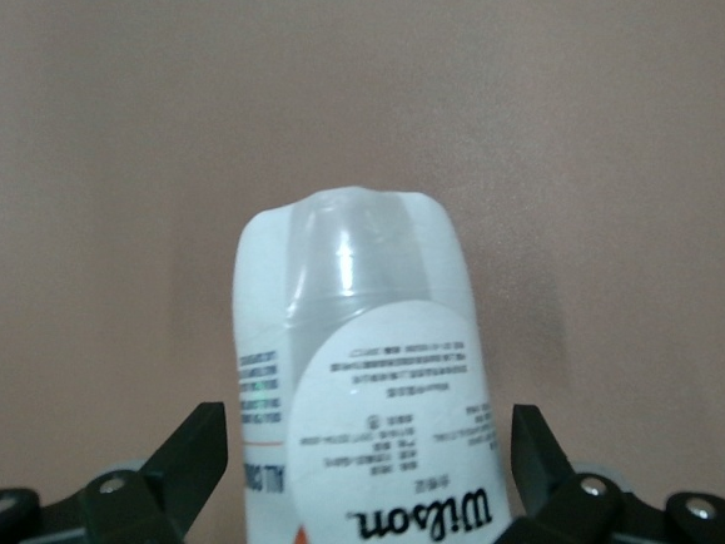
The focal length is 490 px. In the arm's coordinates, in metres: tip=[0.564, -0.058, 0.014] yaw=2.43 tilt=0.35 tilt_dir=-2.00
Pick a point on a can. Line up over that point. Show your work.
Can: at (366, 382)
Where the gripper would land: (369, 432)
Offset right in the picture ≈ 0.009 m
Offset up in the picture ≈ 0.017 m
Picture right, in the arm's axes = (cos(yaw), sin(yaw)) = (cos(2.43), sin(2.43)) = (-0.757, 0.653)
Picture up, in the arm's axes = (-sin(yaw), cos(yaw)) = (-0.653, -0.757)
Move = offset right * picture right + offset up * picture up = 0.009 * (-0.757, 0.653) + 0.017 * (-0.653, -0.757) = (-0.018, -0.007) m
Goal = tip + move = (0.564, -0.058) + (-0.018, -0.007) = (0.546, -0.065) m
Length of the move = sqrt((-0.018)^2 + (-0.007)^2) = 0.019 m
Lined up already (within 0.02 m)? 0.019 < 0.02, so yes
